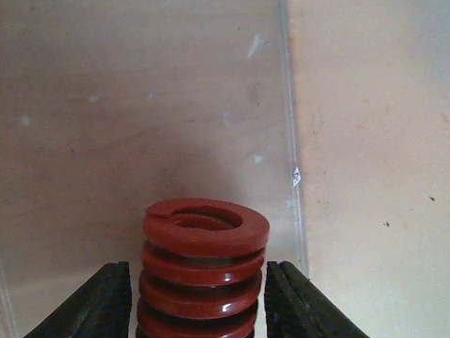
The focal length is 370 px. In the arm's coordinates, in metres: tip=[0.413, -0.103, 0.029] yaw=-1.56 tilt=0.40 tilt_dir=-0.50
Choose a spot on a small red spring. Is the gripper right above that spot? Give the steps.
Small red spring: at (204, 246)
Spot straight below the gripper: (196, 279)
Offset right in the image ≈ -0.002 m
Offset up in the image ≈ 0.014 m
Image right, in the arm's axes = (cos(yaw), sin(yaw)) = (cos(-1.56), sin(-1.56)) = (0.011, -1.000)
Image up, in the arm's axes = (-sin(yaw), cos(yaw)) = (1.000, 0.011)
Move = offset right × image right + offset up × image up = -0.002 × (0.011, -1.000) + 0.014 × (1.000, 0.011) = (0.014, 0.002) m
Target = tip + move = (0.413, -0.103) + (0.014, 0.002) = (0.427, -0.101) m
Distance to move = √(0.014² + 0.002²) = 0.014 m
Lined up (within 0.02 m)? 0.014 < 0.02, so yes
